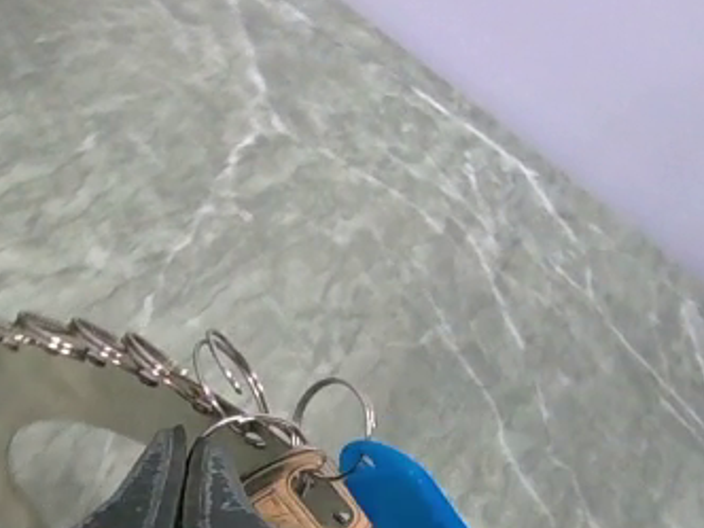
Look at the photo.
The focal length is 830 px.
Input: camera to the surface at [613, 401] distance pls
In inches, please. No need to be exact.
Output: 17 inches.
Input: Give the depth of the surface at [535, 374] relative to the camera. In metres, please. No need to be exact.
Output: 0.43 metres.
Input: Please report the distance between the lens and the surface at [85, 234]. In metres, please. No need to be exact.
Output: 0.36 metres.
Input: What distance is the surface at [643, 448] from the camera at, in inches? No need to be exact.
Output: 17 inches.
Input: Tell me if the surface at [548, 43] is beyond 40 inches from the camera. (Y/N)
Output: N.
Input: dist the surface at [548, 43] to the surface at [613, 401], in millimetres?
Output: 292 millimetres.
